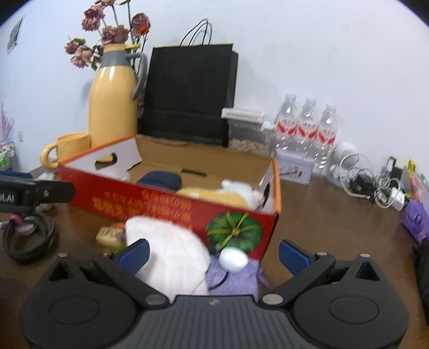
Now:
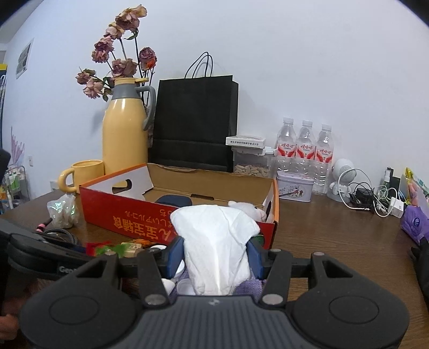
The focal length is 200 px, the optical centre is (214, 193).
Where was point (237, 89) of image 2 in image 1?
[236, 59]
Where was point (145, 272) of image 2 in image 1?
on the gripper
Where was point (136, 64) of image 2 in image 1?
[128, 31]
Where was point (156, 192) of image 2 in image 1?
[143, 167]
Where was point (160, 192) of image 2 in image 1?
[147, 167]
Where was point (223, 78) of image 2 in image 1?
[222, 47]
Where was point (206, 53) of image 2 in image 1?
[205, 20]
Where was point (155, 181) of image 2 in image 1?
[143, 154]
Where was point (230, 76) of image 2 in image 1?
[230, 45]
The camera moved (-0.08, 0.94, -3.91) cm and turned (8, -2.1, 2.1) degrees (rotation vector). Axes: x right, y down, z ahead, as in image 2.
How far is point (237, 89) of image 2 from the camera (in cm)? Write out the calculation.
In image 1: (236, 59)
Lens distortion: too large to triangulate
Estimated depth ~ 57.0 cm
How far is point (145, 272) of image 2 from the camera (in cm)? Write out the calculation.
In image 1: it moves with the camera, so can't triangulate
Estimated depth ~ 7.3 cm
